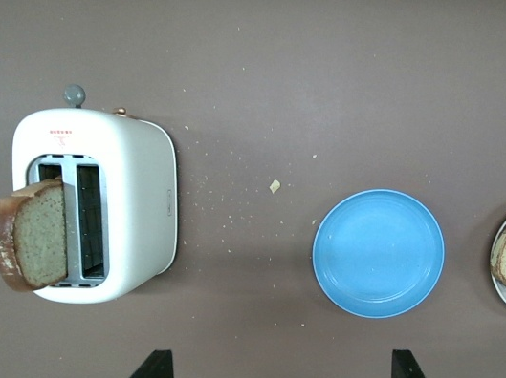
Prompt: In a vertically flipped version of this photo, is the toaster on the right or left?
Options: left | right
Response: left

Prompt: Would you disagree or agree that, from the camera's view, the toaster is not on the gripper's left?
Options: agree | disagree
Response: disagree

